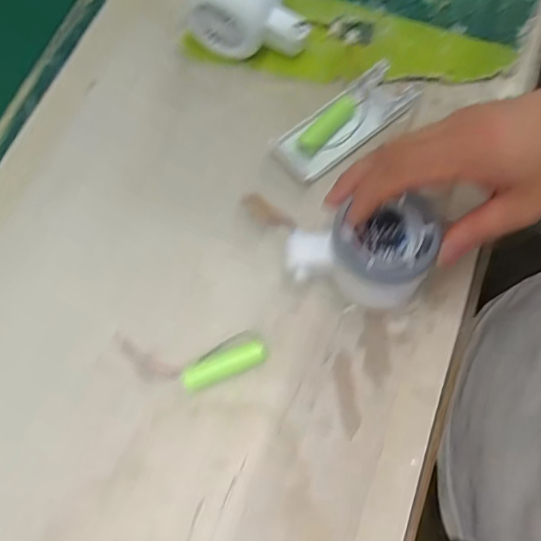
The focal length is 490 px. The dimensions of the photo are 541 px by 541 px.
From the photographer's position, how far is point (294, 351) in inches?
11.56

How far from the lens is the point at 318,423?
0.908 feet

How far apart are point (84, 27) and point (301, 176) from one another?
0.20m

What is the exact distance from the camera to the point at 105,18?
0.38 meters

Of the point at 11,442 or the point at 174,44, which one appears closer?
the point at 11,442

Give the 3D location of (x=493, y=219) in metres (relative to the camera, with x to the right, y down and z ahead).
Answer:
(0.113, -0.026, 0.242)

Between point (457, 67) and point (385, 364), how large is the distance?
22.8 cm

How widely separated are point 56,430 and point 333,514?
0.526ft

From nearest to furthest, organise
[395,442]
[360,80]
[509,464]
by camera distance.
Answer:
[395,442] < [509,464] < [360,80]

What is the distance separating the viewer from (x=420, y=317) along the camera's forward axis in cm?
29.1

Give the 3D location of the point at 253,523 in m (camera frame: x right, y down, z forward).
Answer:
(-0.008, 0.136, 0.262)

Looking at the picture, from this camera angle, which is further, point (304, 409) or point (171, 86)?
point (171, 86)

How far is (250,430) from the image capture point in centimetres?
28.0

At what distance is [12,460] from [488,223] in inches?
11.22

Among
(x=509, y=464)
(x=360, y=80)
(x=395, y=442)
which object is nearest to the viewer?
(x=395, y=442)

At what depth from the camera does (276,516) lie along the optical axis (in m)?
0.26

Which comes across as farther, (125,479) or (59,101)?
(59,101)

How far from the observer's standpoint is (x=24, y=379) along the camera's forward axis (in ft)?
0.96

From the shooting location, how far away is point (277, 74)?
36.4 cm

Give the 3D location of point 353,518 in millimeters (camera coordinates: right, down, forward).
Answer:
(45, 134, 259)

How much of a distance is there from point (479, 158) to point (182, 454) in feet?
0.73

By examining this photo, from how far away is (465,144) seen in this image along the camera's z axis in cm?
23.0

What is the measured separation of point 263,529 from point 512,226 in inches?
8.10
